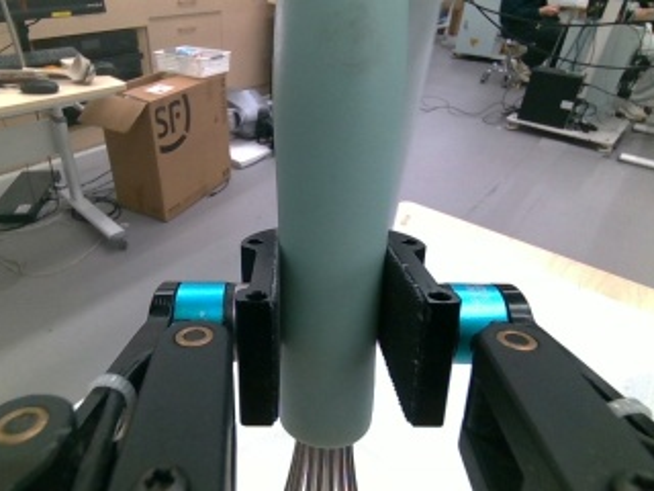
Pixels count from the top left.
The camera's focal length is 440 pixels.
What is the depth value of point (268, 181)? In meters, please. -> 2.34
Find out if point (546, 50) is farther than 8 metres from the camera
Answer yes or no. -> No.
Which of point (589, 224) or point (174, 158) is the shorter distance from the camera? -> point (174, 158)
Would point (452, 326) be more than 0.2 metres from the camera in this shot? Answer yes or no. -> No.
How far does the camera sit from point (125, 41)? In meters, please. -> 2.34
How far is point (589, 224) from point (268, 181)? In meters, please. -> 1.58
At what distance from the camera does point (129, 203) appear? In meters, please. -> 1.92
